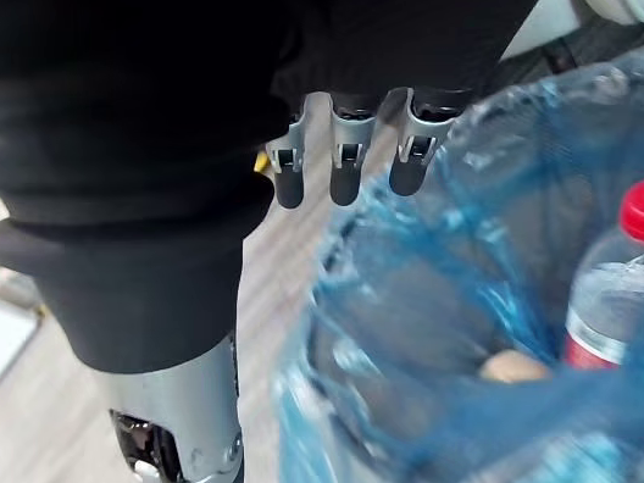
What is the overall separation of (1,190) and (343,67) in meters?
0.06

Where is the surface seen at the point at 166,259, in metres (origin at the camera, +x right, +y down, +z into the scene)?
(-0.024, 0.003, 0.054)

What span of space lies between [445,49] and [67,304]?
8.2cm

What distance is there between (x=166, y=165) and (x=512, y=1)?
0.208ft

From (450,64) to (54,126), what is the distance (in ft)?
0.23

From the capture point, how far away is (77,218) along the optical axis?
0.156 feet

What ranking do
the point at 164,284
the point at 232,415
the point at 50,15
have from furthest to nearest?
the point at 232,415 → the point at 164,284 → the point at 50,15

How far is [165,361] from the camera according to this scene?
0.07 meters

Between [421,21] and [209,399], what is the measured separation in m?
0.08

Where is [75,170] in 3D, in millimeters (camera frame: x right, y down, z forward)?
(-30, -9, 43)

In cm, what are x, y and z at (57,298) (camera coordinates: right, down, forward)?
(-4.4, 0.9, 5.7)

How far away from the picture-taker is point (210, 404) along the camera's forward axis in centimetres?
7.8

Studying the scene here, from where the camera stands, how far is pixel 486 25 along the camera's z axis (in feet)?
0.23

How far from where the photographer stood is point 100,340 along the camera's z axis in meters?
0.06

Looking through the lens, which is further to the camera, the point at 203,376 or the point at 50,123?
the point at 203,376

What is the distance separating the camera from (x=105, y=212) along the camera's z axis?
0.154ft

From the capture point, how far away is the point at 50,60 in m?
0.04

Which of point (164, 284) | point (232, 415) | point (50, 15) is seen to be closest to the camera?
point (50, 15)

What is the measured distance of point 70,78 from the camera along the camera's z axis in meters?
0.04

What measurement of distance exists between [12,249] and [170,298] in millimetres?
23

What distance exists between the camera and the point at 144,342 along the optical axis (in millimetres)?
64

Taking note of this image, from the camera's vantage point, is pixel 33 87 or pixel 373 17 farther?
pixel 373 17
